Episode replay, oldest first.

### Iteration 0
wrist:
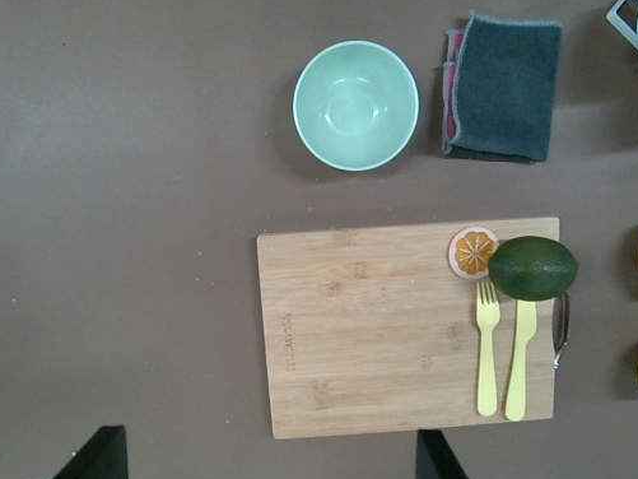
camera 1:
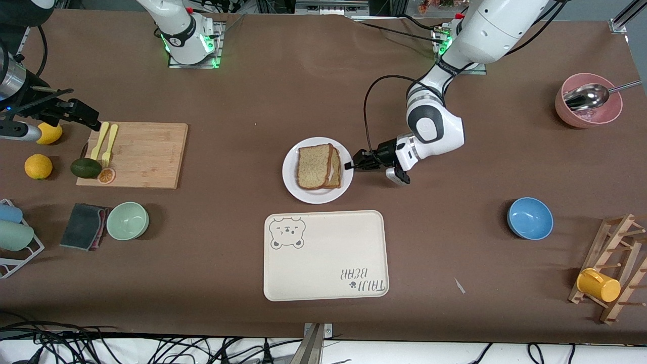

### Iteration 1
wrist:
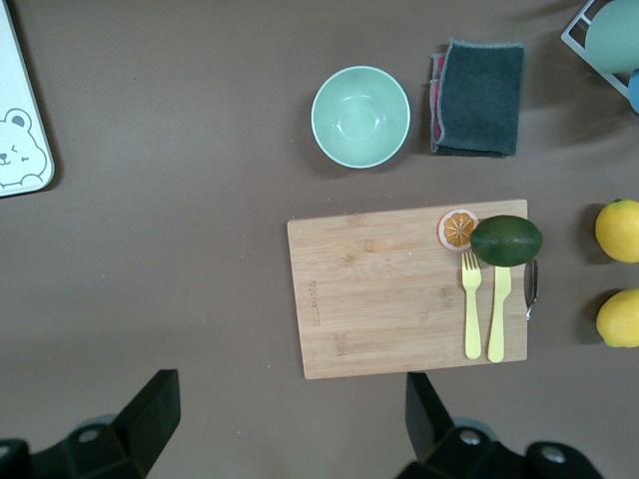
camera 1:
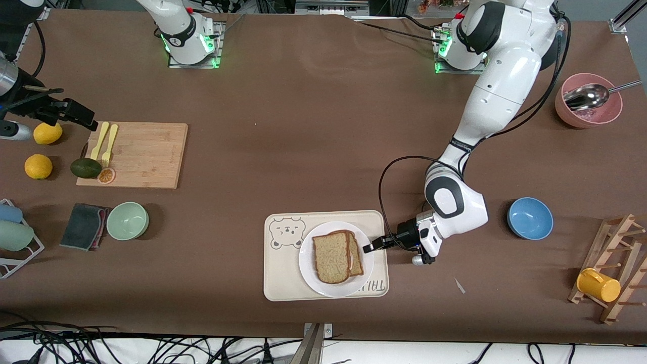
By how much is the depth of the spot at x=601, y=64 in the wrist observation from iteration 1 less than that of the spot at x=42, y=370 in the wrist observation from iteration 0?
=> 10.2 centimetres
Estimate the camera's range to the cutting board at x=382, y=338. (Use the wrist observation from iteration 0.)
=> 55.2 centimetres
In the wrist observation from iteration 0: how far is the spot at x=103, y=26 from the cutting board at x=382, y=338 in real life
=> 44.4 centimetres
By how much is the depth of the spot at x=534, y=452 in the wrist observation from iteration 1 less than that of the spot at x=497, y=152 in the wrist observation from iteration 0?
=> 41.9 centimetres
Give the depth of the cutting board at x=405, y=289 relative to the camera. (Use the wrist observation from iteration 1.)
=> 55.0 centimetres
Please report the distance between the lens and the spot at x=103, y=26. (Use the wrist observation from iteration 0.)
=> 50.9 centimetres
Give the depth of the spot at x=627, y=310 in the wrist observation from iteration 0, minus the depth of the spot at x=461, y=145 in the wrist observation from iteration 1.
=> 7.7 centimetres
